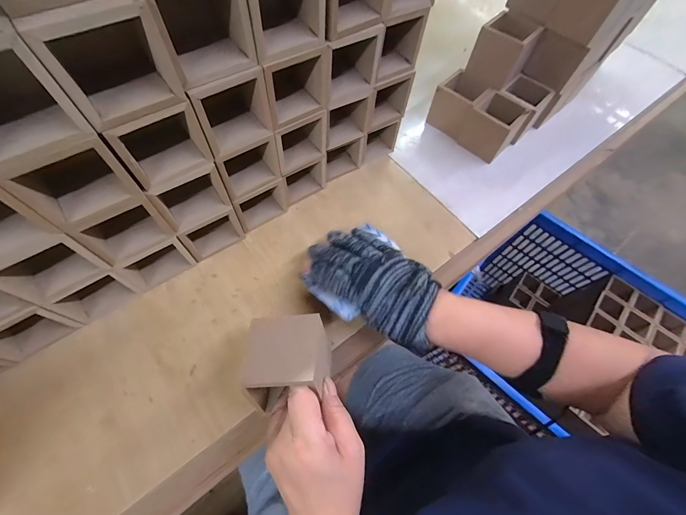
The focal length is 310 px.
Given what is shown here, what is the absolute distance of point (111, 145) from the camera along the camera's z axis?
20.9 cm

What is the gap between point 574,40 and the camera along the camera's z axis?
389 mm

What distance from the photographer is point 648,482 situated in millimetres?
179

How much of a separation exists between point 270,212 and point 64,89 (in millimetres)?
234

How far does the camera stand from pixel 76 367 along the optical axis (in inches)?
11.83

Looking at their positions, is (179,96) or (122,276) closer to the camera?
(179,96)

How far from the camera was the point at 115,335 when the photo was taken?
1.033 ft

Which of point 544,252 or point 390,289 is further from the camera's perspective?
point 544,252

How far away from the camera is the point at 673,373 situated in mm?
225

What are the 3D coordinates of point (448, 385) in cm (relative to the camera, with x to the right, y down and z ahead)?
(14.1, 17.2, 41.1)

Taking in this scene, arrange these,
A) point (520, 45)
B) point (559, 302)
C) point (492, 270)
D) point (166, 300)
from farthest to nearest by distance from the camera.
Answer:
point (492, 270) > point (559, 302) > point (520, 45) > point (166, 300)

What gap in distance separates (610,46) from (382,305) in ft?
1.767

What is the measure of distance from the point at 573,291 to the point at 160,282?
3.389ft

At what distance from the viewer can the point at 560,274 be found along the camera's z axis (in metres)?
0.882

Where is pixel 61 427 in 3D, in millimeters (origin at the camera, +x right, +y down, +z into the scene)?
(-255, 153, 277)

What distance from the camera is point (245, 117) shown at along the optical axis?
293 mm

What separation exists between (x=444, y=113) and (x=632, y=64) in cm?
55.6

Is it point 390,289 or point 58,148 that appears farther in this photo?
point 390,289

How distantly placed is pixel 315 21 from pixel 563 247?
0.850m

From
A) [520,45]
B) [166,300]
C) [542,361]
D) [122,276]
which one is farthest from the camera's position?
[520,45]

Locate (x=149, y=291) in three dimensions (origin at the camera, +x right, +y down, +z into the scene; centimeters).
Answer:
(-21.2, 3.7, 33.7)

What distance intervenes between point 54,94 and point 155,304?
219 millimetres

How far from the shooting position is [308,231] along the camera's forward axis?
1.258 ft
